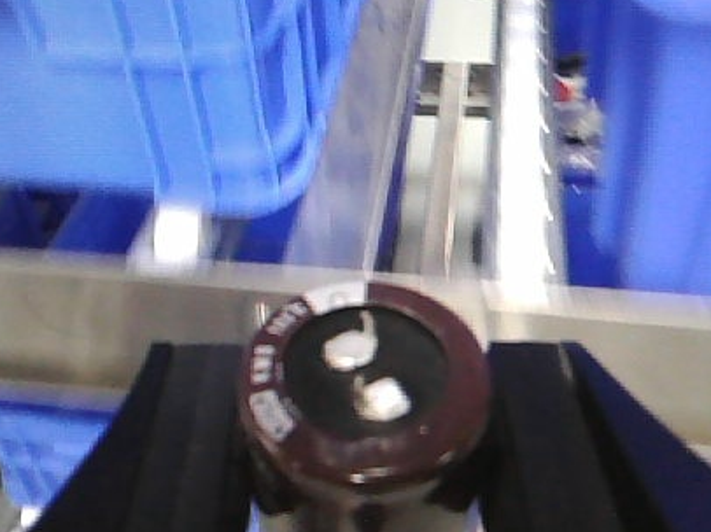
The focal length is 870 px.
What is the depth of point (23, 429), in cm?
72.3
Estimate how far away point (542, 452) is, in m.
0.092
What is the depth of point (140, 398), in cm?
9.9
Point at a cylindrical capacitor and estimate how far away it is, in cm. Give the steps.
Pixel: (361, 375)
Endpoints: (253, 450), (473, 450)
Size in the image = 473 − 253 = 220 px
Physical size ≈ 2.2 cm
Depth = focal length × physical size ÷ size in the image = 870 × 2.2 ÷ 220 = 8.7 cm
